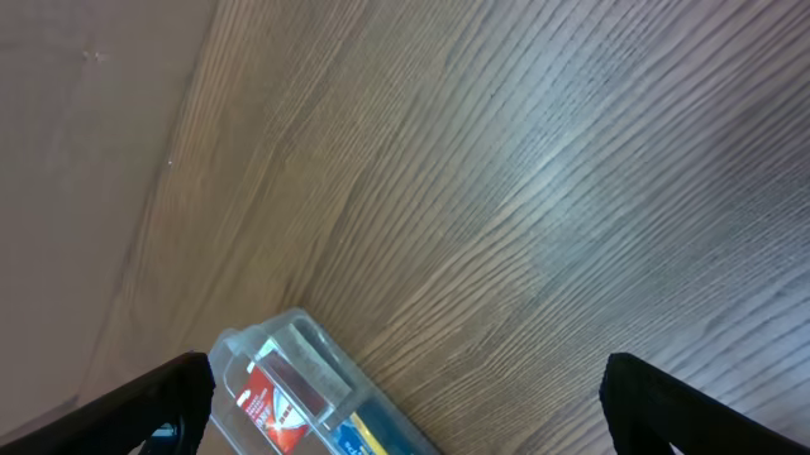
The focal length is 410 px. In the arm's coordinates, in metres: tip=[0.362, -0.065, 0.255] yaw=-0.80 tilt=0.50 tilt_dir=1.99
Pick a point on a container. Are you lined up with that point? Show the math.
Container: at (296, 396)
Where the gripper would land: (557, 194)
Error right in the picture ≈ -0.226 m
Error up in the picture ≈ -0.224 m
Picture right, in the arm's axes = (cos(yaw), sin(yaw)) = (cos(-0.80), sin(-0.80)) = (0.697, -0.717)
Picture up, in the arm's axes = (-sin(yaw), cos(yaw)) = (0.717, 0.697)
Move = error right × picture right + error up × picture up = -0.226 × (0.697, -0.717) + (-0.224) × (0.717, 0.697) = (-0.318, 0.006) m
Target = tip + move = (0.362, -0.065) + (-0.318, 0.006) = (0.044, -0.059) m
Length of the move = √((-0.318)² + 0.006²) = 0.318 m
Lined up (within 0.02 m)? 0.318 ≥ 0.02, so no
